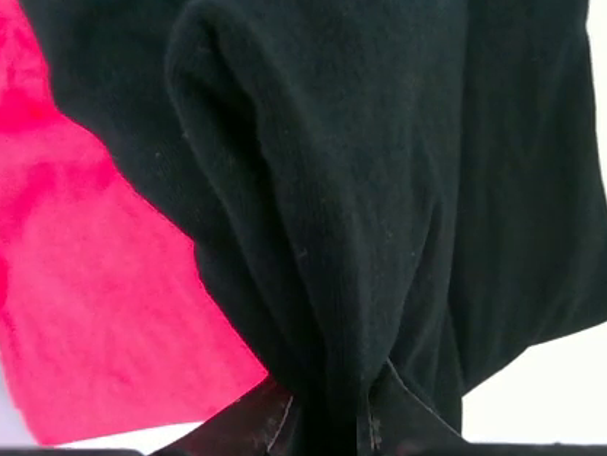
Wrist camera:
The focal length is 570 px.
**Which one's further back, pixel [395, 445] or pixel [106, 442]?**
pixel [106, 442]

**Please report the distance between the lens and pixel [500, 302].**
0.242 meters

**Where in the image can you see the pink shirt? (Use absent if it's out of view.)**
[79, 260]

